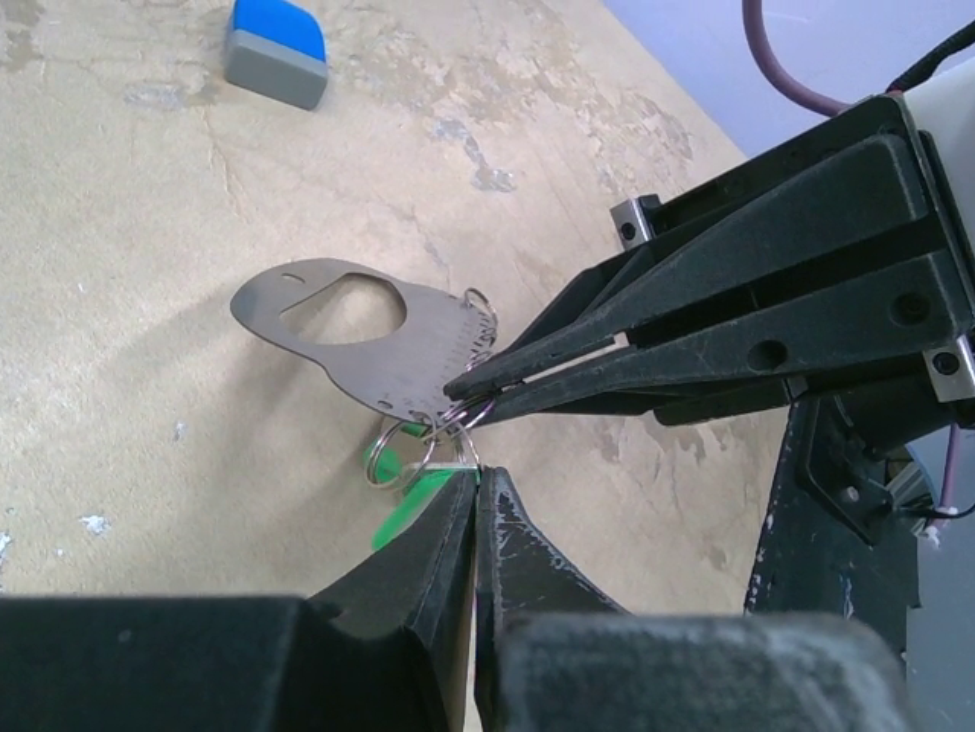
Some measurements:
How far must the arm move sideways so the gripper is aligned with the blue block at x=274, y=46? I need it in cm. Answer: Left by 10.1 cm.
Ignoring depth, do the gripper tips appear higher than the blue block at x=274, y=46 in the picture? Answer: No.
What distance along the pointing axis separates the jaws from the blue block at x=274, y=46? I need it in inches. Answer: 8.9 in.
